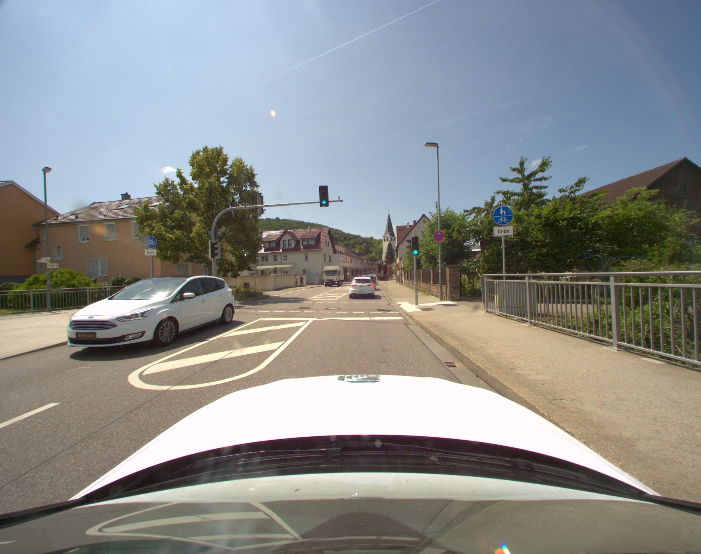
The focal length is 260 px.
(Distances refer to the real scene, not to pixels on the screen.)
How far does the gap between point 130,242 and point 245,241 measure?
36.5ft

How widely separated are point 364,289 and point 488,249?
7.52 meters

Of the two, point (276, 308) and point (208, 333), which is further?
point (276, 308)

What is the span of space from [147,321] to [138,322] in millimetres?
152

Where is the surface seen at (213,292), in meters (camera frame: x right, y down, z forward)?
(-4.30, 0.51, 7.95)

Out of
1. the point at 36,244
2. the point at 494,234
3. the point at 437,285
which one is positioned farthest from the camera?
the point at 36,244

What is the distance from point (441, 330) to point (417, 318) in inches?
71.4

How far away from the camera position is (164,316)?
19.7 ft

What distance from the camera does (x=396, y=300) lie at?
15.2 meters

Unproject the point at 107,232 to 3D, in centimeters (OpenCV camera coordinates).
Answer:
(-2050, -351, 2170)

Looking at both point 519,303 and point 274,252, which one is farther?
point 274,252

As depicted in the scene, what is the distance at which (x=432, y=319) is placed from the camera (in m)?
8.06

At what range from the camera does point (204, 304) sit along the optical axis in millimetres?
7313

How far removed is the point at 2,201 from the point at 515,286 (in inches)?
1438

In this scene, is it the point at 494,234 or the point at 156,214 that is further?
the point at 156,214

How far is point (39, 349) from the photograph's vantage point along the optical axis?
5636 millimetres

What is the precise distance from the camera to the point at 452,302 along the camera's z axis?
1250 cm

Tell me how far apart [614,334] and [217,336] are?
27.3 feet

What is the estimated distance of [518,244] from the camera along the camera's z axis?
1222cm

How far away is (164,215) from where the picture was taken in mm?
16730

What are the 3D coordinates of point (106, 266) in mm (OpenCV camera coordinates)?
(-20475, -738, 21621)

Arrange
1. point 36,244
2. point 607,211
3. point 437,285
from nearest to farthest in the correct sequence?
point 607,211 < point 437,285 < point 36,244

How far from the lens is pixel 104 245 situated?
71.1 feet
